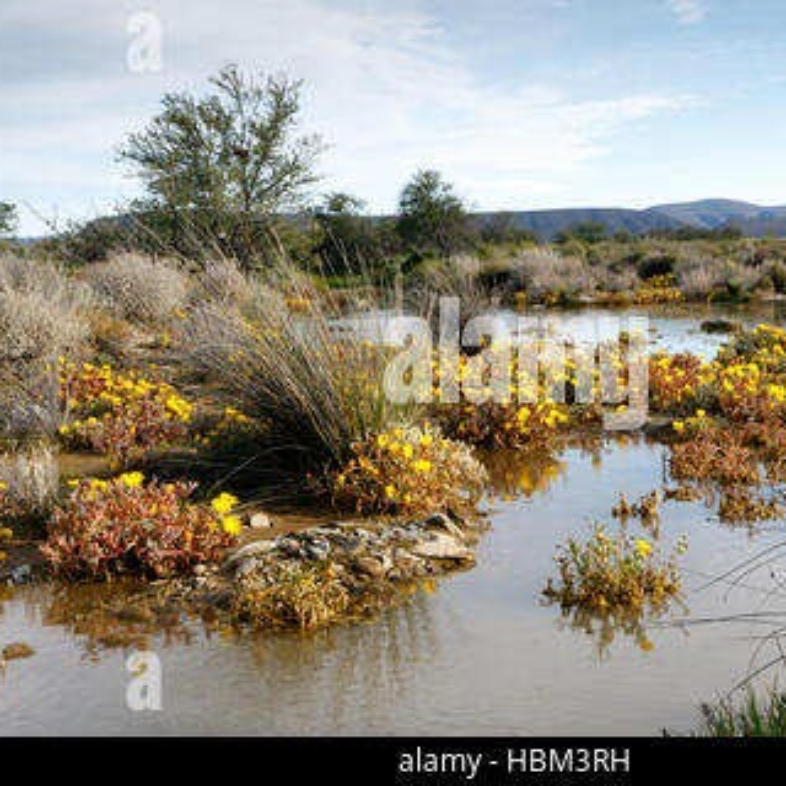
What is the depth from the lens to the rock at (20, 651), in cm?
387.9
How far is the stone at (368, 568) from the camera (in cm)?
483.8
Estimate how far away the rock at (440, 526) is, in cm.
550.8
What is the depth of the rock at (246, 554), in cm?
487.9
